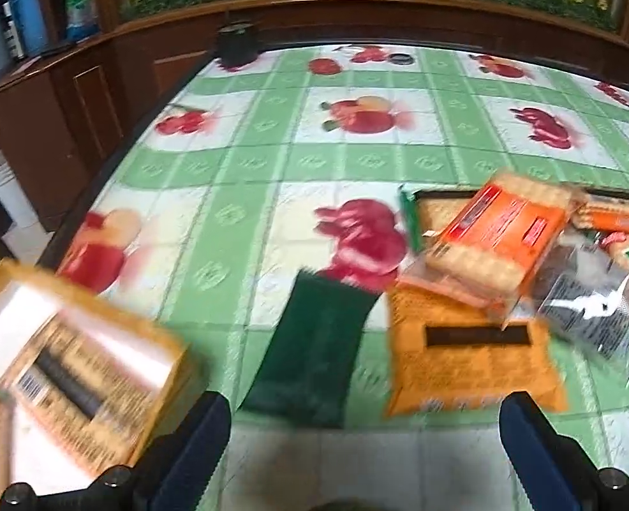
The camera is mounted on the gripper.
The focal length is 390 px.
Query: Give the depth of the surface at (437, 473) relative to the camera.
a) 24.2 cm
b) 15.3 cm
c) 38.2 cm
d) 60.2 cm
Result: b
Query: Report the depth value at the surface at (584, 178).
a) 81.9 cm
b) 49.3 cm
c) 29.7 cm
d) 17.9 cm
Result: c
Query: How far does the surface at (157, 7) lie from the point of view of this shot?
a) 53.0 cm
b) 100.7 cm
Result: b
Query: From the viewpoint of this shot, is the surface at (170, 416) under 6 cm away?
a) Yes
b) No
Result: b
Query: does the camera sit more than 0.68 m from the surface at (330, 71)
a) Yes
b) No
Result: b
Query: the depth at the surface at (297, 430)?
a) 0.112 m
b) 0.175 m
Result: b
